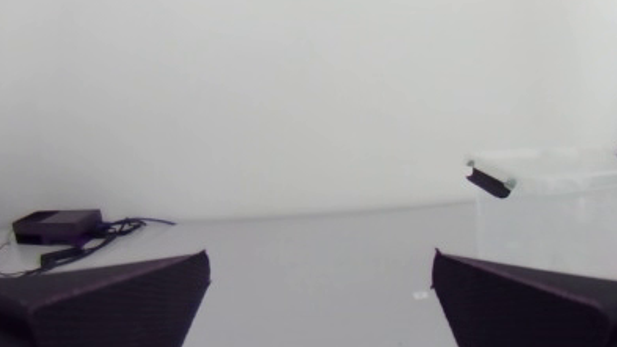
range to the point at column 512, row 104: 29.8 inches
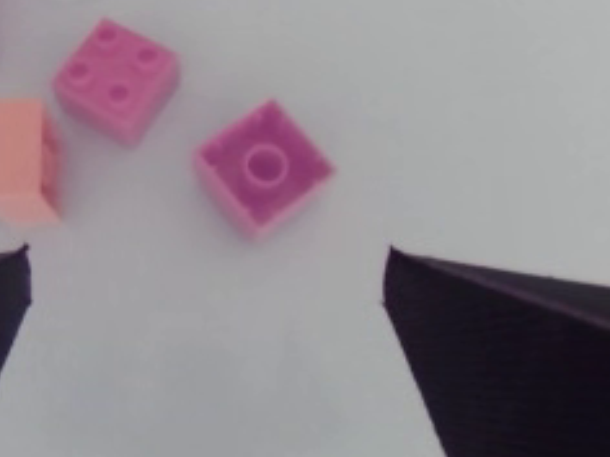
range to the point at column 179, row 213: 7.4 inches
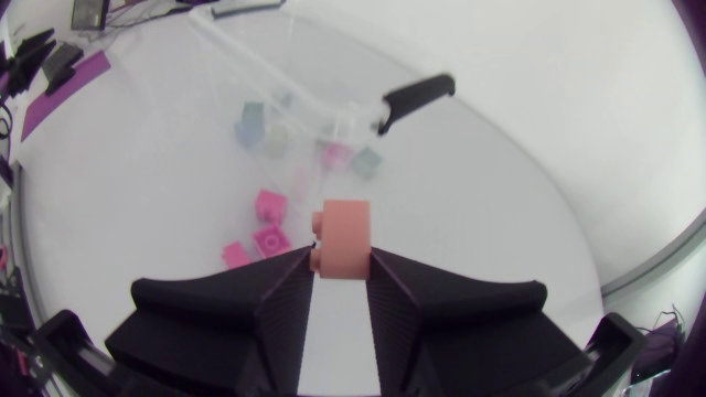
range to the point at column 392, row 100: 5.7 inches
